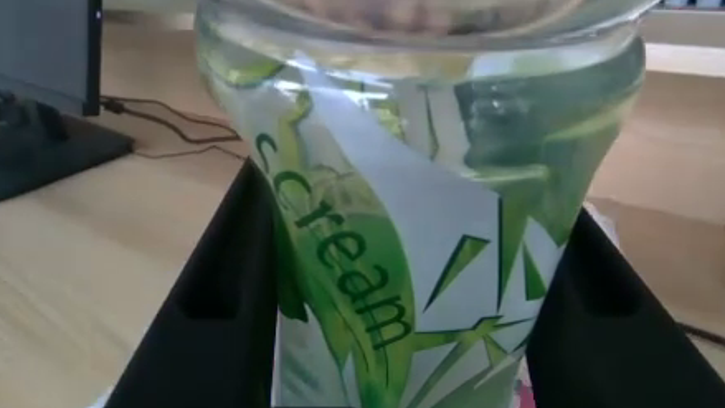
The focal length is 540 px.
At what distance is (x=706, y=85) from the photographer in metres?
0.44

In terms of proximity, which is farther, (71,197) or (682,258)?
(71,197)

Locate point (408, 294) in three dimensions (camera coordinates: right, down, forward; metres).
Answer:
(0.007, 0.014, 0.082)

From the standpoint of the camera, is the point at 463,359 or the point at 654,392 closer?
the point at 654,392

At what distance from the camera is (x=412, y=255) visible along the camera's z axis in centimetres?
7.8

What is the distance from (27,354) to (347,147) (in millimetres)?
409

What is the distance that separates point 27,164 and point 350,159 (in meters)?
0.71

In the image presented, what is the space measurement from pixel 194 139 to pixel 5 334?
1.154ft

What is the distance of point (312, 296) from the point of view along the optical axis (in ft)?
0.29

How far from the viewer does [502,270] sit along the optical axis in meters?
0.08

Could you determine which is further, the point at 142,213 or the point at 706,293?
the point at 142,213

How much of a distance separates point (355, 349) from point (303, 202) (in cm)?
2.7

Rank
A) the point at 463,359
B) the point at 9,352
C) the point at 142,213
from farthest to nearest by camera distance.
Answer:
the point at 142,213 > the point at 9,352 > the point at 463,359

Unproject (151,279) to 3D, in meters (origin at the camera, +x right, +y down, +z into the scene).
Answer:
(-0.177, 0.064, 0.454)

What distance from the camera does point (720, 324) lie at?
0.39 meters

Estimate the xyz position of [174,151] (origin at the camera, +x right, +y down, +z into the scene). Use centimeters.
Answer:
(-24.0, -6.7, 68.4)

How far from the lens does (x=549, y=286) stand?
8.9 cm

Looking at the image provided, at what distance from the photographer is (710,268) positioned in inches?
17.65

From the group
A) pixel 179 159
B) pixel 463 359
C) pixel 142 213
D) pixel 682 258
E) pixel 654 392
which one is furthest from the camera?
pixel 179 159

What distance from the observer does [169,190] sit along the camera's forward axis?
59.3cm

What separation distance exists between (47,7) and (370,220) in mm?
584

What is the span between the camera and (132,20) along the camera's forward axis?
61.2cm

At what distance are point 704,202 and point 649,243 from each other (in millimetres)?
64
